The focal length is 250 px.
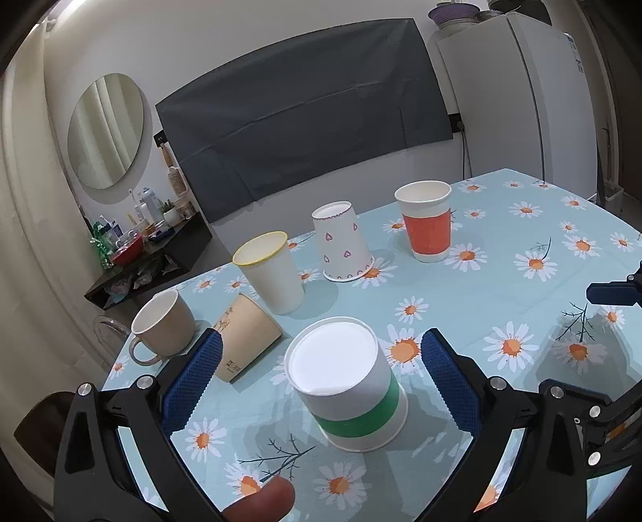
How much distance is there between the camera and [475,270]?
10.05 inches

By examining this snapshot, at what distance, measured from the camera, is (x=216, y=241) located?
1.06m

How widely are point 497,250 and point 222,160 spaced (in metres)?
0.96

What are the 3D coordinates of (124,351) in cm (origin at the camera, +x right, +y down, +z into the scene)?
(-39.5, 18.1, 35.9)

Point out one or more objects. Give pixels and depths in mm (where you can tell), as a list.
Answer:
- fridge (533, 100)
- beige mug (160, 325): 273 mm
- brown cup (244, 341): 234 mm
- green band (361, 421)
- upside-down heart cup (343, 243): 309 mm
- shelf (152, 257): 736 mm

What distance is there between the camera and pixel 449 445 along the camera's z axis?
0.12 meters

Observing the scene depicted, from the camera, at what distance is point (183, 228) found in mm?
835

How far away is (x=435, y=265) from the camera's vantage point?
294 mm

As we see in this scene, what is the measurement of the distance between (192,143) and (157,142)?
179mm

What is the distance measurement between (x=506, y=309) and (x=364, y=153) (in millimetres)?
873

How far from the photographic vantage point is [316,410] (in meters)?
0.12

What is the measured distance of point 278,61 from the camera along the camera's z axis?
70.8 centimetres

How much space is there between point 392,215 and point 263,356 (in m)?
0.34

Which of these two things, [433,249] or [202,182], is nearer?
[433,249]

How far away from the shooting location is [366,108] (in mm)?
829

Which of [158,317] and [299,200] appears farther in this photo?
[299,200]

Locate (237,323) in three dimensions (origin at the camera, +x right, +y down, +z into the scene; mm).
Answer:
(-83, 63, 235)

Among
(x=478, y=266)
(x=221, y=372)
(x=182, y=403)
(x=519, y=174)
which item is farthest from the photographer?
(x=519, y=174)
